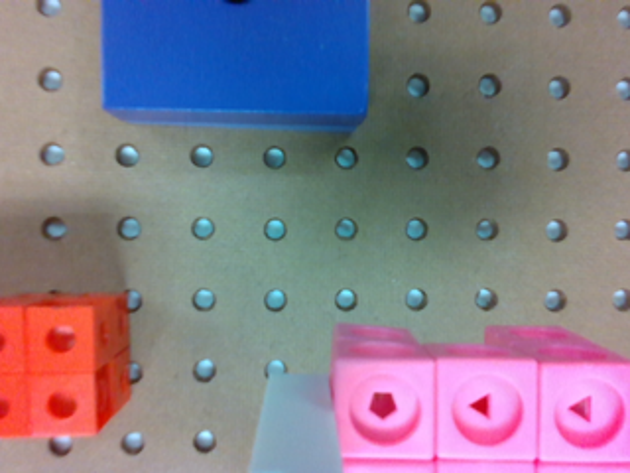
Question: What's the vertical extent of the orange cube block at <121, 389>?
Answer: 0.020 metres

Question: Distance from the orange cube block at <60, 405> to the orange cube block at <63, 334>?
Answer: 0.021 metres

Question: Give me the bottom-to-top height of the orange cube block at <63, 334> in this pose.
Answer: 0.038 metres

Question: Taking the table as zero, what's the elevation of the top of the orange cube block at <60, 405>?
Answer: 0.038 metres

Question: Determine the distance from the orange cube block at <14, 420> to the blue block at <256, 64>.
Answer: 0.126 metres

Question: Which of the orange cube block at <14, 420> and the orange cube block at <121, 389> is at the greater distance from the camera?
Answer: The orange cube block at <121, 389>

